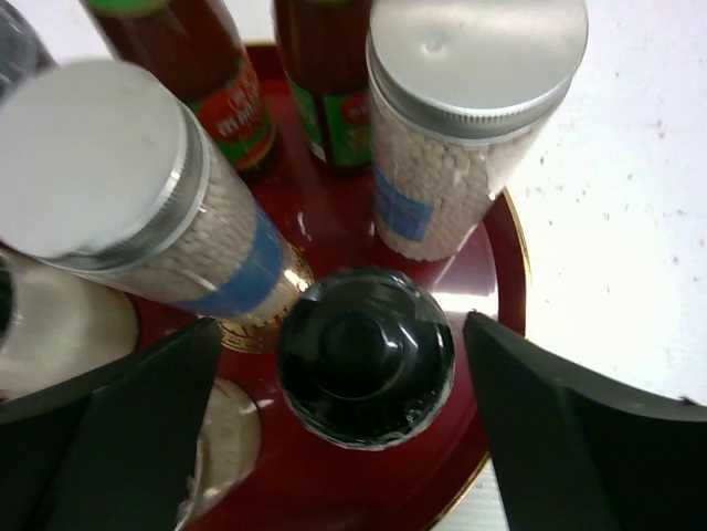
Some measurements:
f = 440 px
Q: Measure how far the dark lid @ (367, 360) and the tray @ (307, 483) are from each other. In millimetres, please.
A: 147
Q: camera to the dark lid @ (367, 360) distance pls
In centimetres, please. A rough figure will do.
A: 12
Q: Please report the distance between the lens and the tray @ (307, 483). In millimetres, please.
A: 228
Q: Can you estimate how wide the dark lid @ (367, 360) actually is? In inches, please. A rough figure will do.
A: 2
